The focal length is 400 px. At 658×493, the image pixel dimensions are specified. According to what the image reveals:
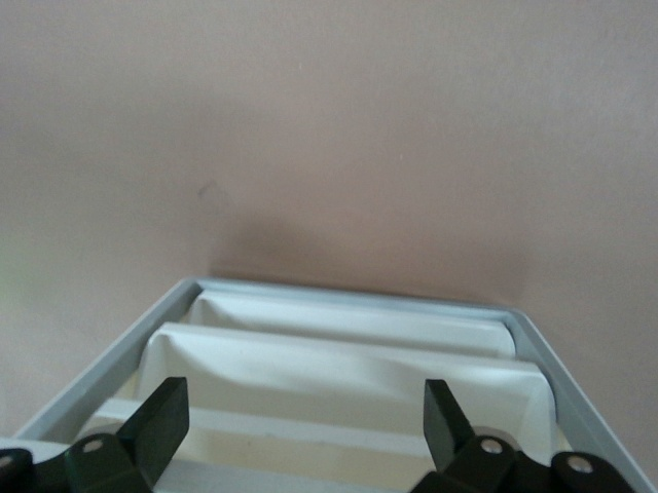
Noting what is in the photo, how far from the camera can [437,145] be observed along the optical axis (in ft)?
0.941

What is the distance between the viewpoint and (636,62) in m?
0.253

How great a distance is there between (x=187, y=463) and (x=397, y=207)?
0.716 feet

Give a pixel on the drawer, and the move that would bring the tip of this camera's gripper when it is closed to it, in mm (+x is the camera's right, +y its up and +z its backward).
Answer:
(299, 453), offset (-6, -39, -34)

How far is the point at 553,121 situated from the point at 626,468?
21.0cm

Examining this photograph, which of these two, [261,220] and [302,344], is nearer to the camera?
[302,344]

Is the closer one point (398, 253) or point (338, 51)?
point (338, 51)

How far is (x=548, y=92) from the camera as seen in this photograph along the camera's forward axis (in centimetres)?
26.6

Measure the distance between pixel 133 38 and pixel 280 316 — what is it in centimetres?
23.6

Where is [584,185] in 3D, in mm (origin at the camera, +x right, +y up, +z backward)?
(181, 47, -283)

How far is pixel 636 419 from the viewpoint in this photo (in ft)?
1.123

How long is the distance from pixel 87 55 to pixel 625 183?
0.404 meters

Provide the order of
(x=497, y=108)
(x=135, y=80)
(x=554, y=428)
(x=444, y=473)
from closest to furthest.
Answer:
(x=444, y=473) → (x=554, y=428) → (x=497, y=108) → (x=135, y=80)

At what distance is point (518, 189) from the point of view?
290 mm

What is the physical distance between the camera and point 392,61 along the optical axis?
0.272 metres

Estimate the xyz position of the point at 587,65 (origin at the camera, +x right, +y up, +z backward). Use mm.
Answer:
(166, 121, -257)

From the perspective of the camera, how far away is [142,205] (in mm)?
335

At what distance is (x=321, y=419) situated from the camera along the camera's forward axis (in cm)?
27.1
